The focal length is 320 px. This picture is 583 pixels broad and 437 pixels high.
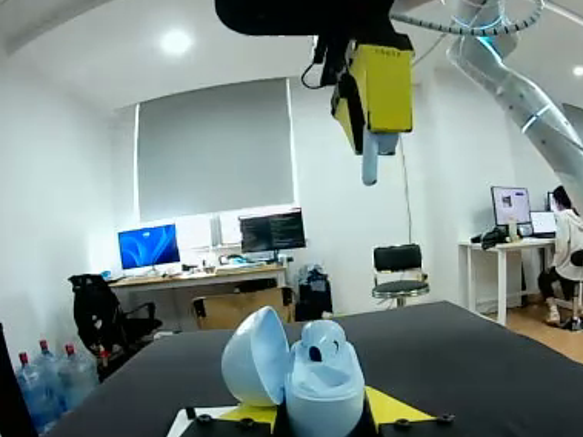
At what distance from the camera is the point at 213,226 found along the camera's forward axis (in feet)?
9.43

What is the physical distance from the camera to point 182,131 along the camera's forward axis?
9.685 feet

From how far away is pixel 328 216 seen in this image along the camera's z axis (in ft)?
9.31

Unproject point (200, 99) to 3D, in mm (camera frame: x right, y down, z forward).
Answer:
(-902, -1193, 2976)

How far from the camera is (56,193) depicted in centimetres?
211.5

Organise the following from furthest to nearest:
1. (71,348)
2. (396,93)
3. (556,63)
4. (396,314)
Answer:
(556,63), (71,348), (396,314), (396,93)

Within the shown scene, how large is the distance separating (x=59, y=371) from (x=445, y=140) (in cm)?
339.9

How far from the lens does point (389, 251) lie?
2058mm

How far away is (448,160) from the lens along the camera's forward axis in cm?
265.9

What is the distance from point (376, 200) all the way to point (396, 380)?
260.4cm

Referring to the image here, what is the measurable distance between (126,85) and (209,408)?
3.07 meters

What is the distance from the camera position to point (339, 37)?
0.18 metres

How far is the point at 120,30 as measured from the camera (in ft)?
5.93

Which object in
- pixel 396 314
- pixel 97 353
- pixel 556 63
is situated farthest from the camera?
pixel 556 63

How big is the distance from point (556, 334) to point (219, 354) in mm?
2509

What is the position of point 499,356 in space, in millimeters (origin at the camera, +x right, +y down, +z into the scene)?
(279, 178, 342)

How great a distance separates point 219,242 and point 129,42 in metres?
1.90

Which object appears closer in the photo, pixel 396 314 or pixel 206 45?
pixel 396 314

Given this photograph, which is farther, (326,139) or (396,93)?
(326,139)

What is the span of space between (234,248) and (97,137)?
1.81m

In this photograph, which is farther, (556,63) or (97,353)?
(556,63)

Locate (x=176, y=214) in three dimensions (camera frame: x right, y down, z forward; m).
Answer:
(-1.071, -0.059, 2.889)

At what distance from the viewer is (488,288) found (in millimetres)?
2445
